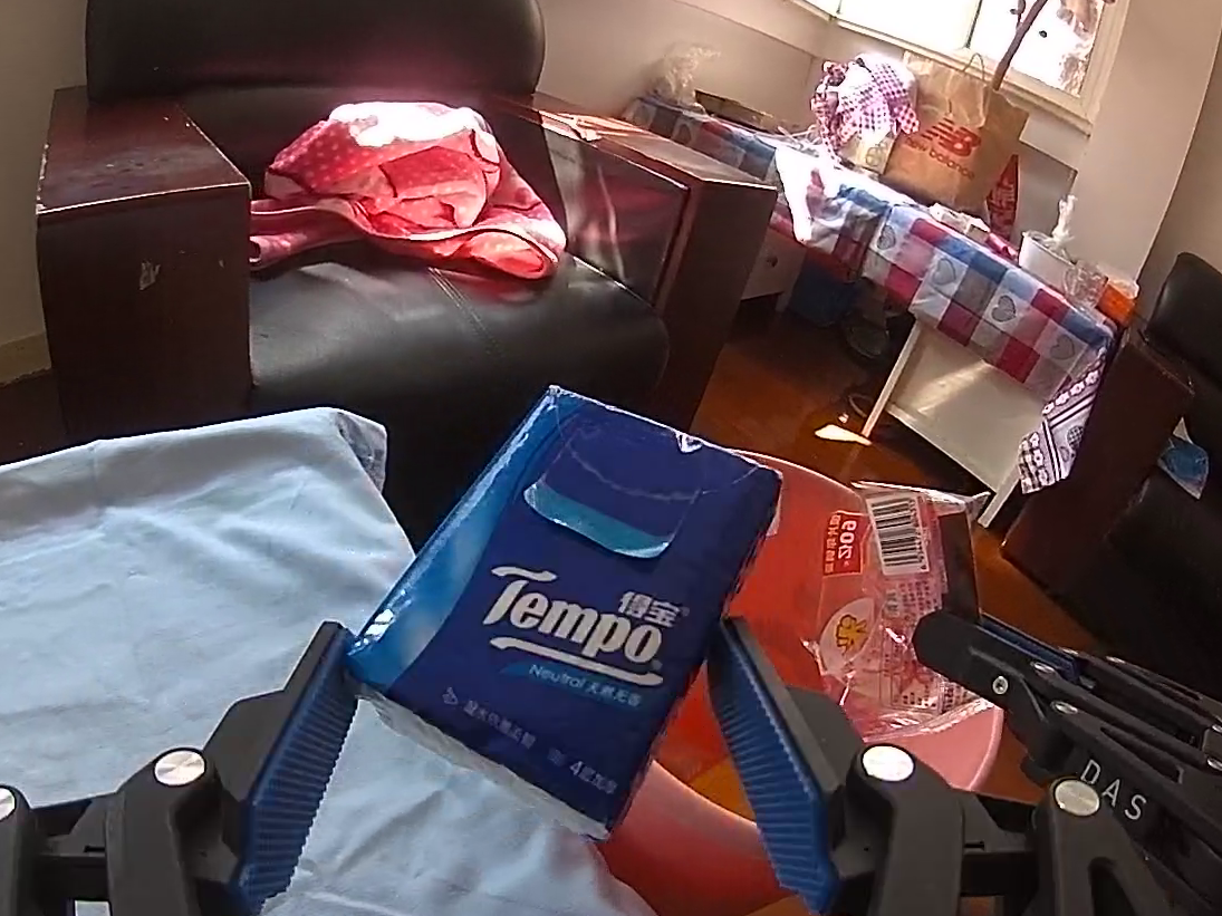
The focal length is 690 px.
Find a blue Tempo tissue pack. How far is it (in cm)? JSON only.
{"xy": [545, 635], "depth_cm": 10.8}
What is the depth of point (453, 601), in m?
0.11
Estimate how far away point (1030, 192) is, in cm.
153.4
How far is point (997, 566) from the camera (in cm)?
121.0
